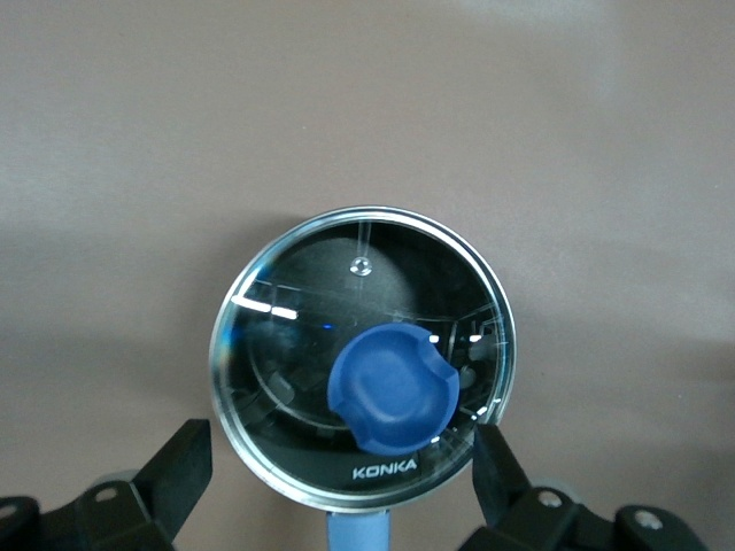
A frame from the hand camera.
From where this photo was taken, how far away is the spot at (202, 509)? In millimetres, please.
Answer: 315 millimeters.
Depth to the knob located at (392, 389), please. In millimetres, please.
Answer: 201 millimeters.
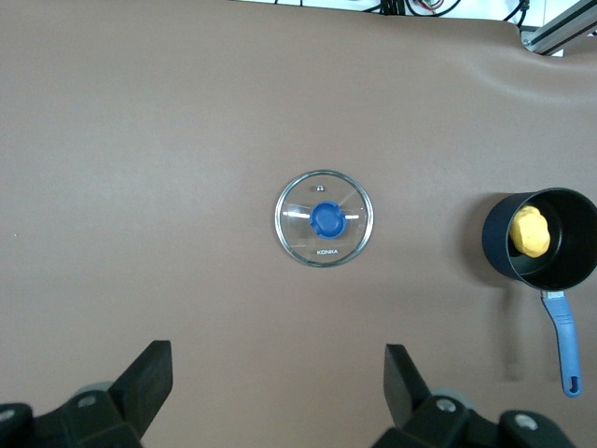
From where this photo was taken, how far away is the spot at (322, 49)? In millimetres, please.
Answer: 632 millimeters.
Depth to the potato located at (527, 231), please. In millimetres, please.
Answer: 618 millimeters.
